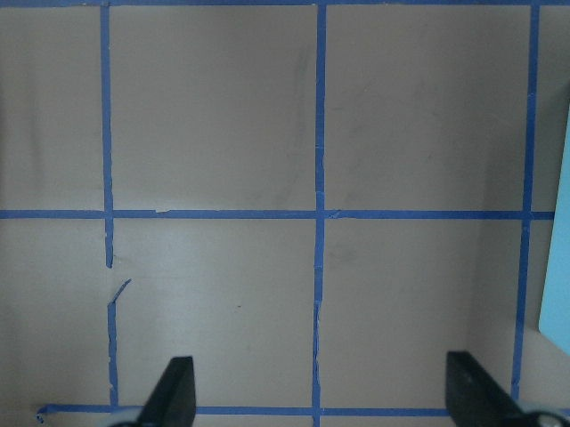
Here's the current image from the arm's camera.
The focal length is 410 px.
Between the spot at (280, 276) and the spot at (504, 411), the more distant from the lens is the spot at (280, 276).
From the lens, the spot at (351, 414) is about 0.498 m away.
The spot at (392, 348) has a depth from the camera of 0.491 m.
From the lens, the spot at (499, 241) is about 0.479 m away.
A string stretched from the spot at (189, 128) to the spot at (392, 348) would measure 0.352 m.
